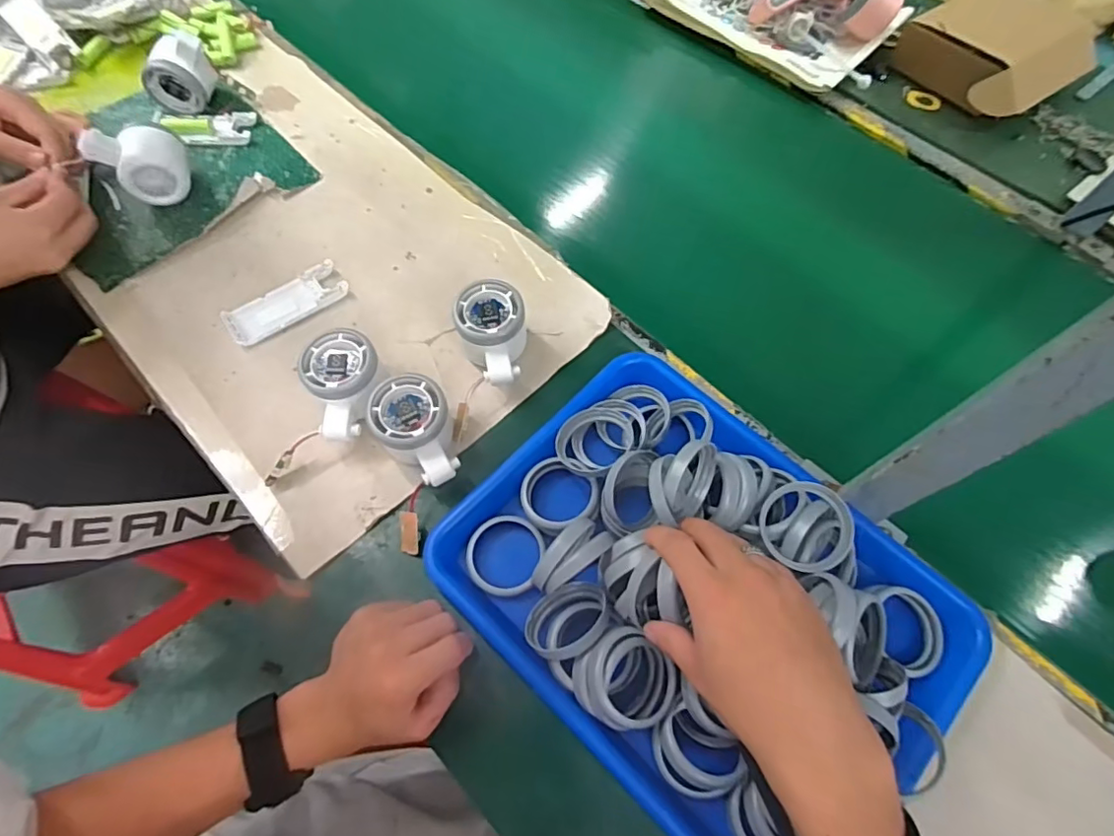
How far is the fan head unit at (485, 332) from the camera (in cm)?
47.9
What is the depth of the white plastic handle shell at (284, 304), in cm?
51.0
